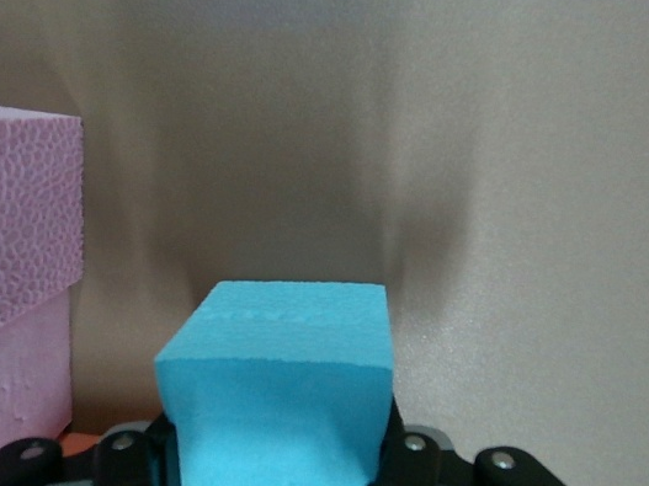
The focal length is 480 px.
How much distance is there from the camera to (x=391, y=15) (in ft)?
0.477

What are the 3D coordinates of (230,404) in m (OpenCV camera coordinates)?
(-0.023, 0.040, 0.119)

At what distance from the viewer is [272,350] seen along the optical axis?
11.9 centimetres

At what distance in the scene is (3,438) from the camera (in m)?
0.154

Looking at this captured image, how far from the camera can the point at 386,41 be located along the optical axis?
148mm

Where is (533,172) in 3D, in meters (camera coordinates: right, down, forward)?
(0.068, -0.023, 0.154)

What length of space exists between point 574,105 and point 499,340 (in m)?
0.082

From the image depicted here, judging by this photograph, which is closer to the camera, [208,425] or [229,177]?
[208,425]

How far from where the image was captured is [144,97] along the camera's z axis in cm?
15.8

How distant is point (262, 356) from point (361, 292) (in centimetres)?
5.0

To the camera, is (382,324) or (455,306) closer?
(382,324)

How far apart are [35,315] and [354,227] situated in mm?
113

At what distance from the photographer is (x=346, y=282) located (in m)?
0.169

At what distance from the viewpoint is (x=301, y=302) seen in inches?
5.86

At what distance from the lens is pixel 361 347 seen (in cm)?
12.1

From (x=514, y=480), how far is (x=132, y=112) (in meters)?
0.153
